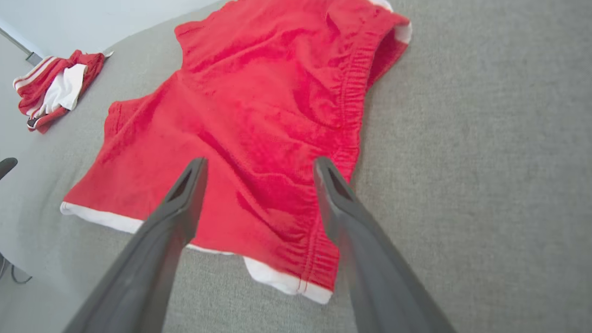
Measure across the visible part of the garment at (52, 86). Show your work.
Actual span ≈ 15.4 cm
Edges: (22, 112), (91, 54)
Span in pixels = √((91 − 22)² + (112 − 54)²) = 90 px
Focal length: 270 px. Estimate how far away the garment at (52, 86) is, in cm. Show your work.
Depth = focal length × actual span ÷ span in pixels = 270 × 15.4 ÷ 90 = 46.2 cm
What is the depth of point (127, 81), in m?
0.387
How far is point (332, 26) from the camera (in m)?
0.207
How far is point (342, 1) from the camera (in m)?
0.202
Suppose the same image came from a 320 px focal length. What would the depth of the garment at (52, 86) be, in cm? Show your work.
Depth = focal length × actual span ÷ span in pixels = 320 × 15.4 ÷ 90 = 54.8 cm
